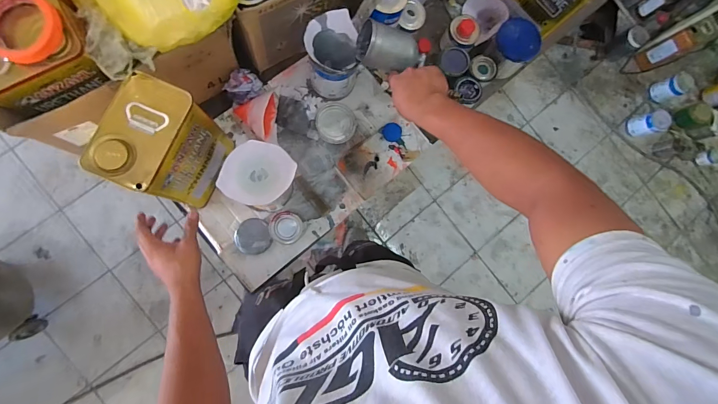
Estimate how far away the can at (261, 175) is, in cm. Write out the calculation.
Edges: (223, 163), (291, 185)
Physical size: about 14.3 cm
Size in the image = sqrt((291 - 223)^2 + (185 - 163)^2) = 71 px
Focal length: about 350 px
Depth = focal length * physical size / size in the image = 350 * 14.3 / 71 = 70.5 cm
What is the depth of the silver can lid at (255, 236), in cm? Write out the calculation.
Edges: (233, 238), (272, 239)
Physical size: about 8.4 cm
Size in the image = sqrt((272 - 233)^2 + (239 - 238)^2) = 39 px
Depth = focal length * physical size / size in the image = 350 * 8.4 / 39 = 75.4 cm
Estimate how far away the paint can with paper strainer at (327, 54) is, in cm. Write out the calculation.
Edges: (326, 11), (341, 98)
Physical size: about 18.9 cm
Size in the image = sqrt((341 - 326)^2 + (98 - 11)^2) = 88 px
Depth = focal length * physical size / size in the image = 350 * 18.9 / 88 = 75.2 cm
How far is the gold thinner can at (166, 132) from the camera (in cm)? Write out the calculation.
Edges: (103, 115), (220, 170)
Physical size: about 23.0 cm
Size in the image = sqrt((220 - 103)^2 + (170 - 115)^2) = 129 px
Depth = focal length * physical size / size in the image = 350 * 23.0 / 129 = 62.4 cm
